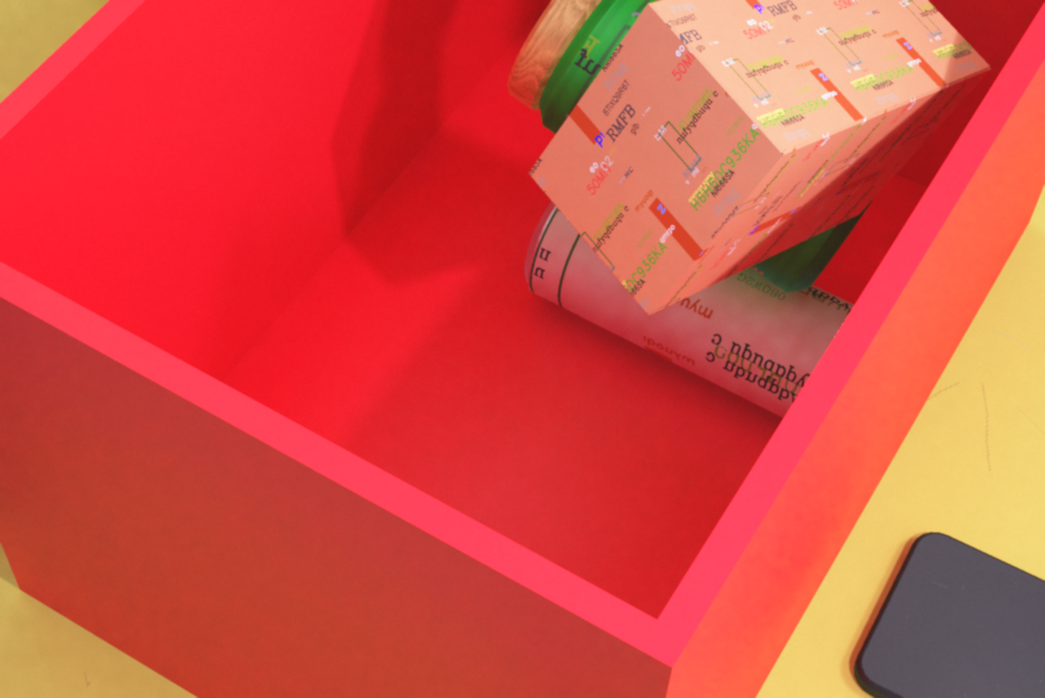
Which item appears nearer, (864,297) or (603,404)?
(864,297)

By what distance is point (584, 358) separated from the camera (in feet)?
2.534

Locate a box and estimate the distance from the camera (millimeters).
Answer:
[747, 131], 537 millimeters

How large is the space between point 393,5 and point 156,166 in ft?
0.496

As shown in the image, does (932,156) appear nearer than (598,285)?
No

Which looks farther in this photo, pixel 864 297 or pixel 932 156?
pixel 932 156

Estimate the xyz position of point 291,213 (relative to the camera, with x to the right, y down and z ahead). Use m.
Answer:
(-0.093, -0.055, 0.746)

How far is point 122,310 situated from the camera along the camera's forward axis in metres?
0.658

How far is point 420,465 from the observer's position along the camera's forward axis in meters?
0.740

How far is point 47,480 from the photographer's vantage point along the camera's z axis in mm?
600

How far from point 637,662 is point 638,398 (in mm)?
305

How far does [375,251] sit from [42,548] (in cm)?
21.4

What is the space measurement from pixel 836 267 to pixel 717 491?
12.8 cm

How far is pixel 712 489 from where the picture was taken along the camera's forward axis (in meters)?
0.737

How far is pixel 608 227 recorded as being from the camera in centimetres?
58.2

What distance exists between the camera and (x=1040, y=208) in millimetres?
831

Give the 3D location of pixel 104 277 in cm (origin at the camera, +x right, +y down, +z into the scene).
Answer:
(-14.4, -2.5, 63.7)

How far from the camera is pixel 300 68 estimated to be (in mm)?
695
